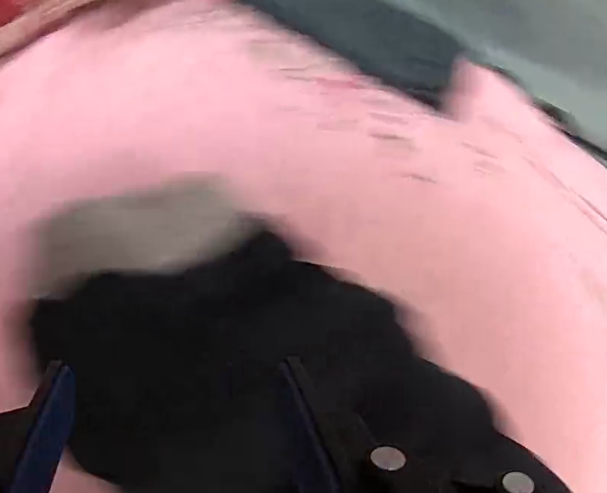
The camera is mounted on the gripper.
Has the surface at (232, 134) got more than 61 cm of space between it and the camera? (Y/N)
N
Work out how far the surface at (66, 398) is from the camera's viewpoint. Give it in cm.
That's 9.8 cm.
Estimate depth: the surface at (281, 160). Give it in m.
It's 0.313 m away.
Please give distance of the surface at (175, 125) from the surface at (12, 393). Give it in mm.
Approximately 203 mm.
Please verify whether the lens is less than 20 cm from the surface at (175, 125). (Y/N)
N
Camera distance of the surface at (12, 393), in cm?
Close to 16.2 cm.
